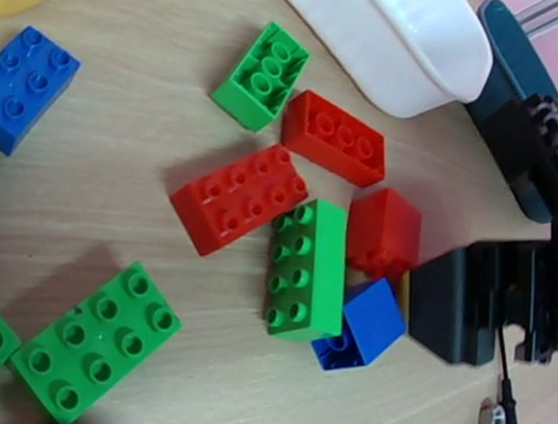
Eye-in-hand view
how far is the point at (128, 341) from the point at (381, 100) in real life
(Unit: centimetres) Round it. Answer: 25 cm
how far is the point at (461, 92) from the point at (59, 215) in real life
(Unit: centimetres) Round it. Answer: 26 cm
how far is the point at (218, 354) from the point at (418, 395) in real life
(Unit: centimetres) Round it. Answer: 15 cm
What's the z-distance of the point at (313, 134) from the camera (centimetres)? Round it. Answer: 28 cm
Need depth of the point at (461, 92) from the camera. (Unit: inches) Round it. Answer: 12 in
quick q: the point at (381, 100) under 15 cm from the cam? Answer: No
